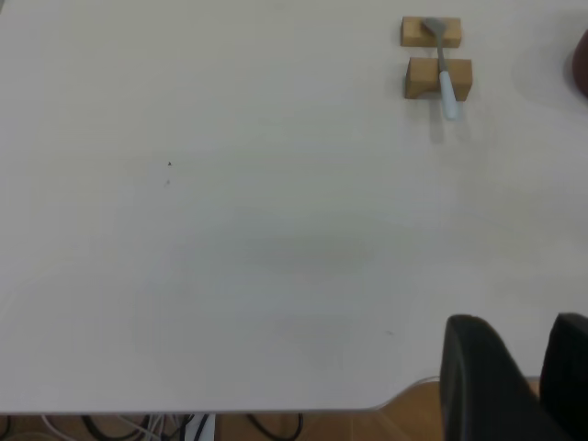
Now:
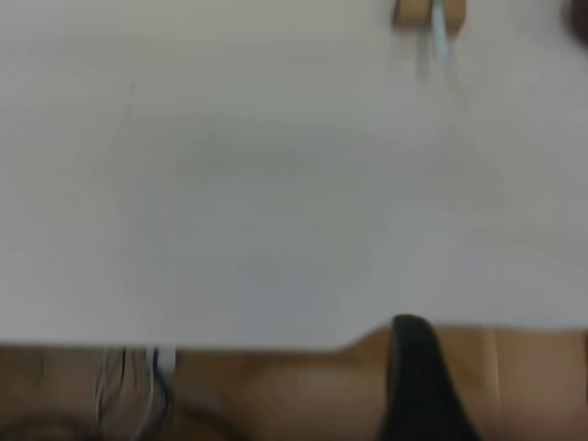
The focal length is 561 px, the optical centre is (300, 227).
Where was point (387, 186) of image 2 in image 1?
[411, 239]
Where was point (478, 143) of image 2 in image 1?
[497, 194]
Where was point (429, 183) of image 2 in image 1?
[453, 234]
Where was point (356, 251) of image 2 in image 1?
[386, 304]
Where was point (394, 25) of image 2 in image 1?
[406, 94]
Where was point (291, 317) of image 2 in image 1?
[327, 374]
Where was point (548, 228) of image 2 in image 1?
[577, 270]
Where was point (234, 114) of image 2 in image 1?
[261, 183]
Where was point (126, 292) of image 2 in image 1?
[165, 358]
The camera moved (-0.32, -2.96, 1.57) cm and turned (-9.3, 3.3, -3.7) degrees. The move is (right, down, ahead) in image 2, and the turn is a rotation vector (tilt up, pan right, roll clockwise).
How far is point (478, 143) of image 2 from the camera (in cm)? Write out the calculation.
Match in image 1: (497, 194)
Lens distortion: small
With the camera's turn undone = (497, 194) rotated by (9.3, -3.3, 3.7) degrees = (470, 114)
Parallax in y = 114 - 143 = -29 px
Pixels from centre = 114 - 227 = -113 px
Depth = (focal length * move down - pixels from centre * move ahead) / parallax = (561 * (-2.96) - (-113) * 1.57) / (-29) = (-1660.56 - (-177.41)) / (-29) = -1483.15 / (-29) = 51.1 cm
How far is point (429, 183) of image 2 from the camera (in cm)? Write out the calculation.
Match in image 1: (453, 234)
Lens distortion: small
With the camera's turn undone = (453, 234) rotated by (9.3, -3.3, 3.7) degrees = (422, 152)
Parallax in y = 152 - 183 = -31 px
Pixels from centre = 152 - 227 = -75 px
Depth = (focal length * move down - pixels from centre * move ahead) / parallax = (561 * (-2.96) - (-75) * 1.57) / (-31) = (-1660.56 - (-117.75)) / (-31) = -1542.81 / (-31) = 49.8 cm
